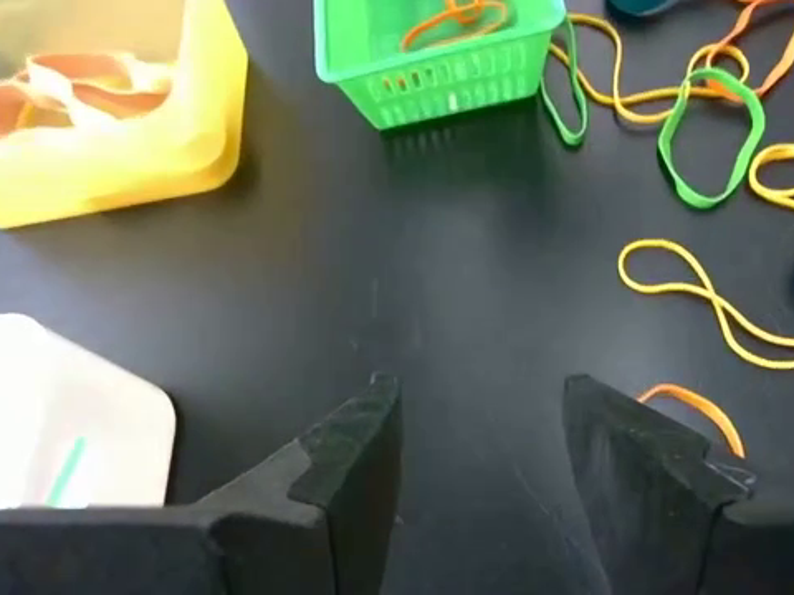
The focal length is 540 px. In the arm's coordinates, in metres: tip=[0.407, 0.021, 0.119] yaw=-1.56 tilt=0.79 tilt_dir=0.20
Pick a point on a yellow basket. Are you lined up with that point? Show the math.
Yellow basket: at (37, 179)
Going straight down, the gripper lands at: (520, 469)
Error right in the image ≈ -0.237 m
Error up in the image ≈ 0.145 m
Image right, in the arm's axes = (cos(yaw), sin(yaw)) = (cos(-1.56), sin(-1.56)) = (0.011, -1.000)
Image up, in the arm's axes = (-sin(yaw), cos(yaw)) = (1.000, 0.011)
Move = error right × image right + error up × image up = -0.237 × (0.011, -1.000) + 0.145 × (1.000, 0.011) = (0.142, 0.239) m
Goal = tip + move = (0.407, 0.021) + (0.142, 0.239) = (0.549, 0.260) m
Distance to move = √(0.142² + 0.239²) = 0.278 m
Lined up (within 0.02 m)? 0.278 ≥ 0.02, so no
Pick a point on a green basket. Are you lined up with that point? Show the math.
Green basket: at (407, 88)
Going straight down, the gripper lands at: (520, 469)
Error right in the image ≈ -0.040 m
Error up in the image ≈ 0.173 m
Image right, in the arm's axes = (cos(yaw), sin(yaw)) = (cos(-1.56), sin(-1.56)) = (0.011, -1.000)
Image up, in the arm's axes = (-sin(yaw), cos(yaw)) = (1.000, 0.011)
Move = error right × image right + error up × image up = -0.040 × (0.011, -1.000) + 0.173 × (1.000, 0.011) = (0.173, 0.042) m
Goal = tip + move = (0.407, 0.021) + (0.173, 0.042) = (0.580, 0.063) m
Distance to move = √(0.173² + 0.042²) = 0.178 m
Lined up (within 0.02 m)? 0.178 ≥ 0.02, so no
